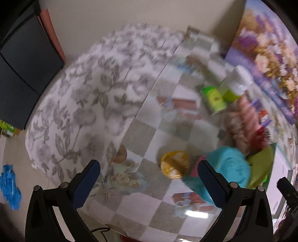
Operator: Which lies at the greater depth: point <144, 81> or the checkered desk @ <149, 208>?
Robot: Point <144, 81>
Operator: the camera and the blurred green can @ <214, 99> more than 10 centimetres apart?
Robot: Yes
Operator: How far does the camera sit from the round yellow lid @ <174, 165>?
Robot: ~20 centimetres
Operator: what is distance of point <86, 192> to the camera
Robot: ~7 centimetres
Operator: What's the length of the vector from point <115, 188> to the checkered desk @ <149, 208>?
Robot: ~8 centimetres
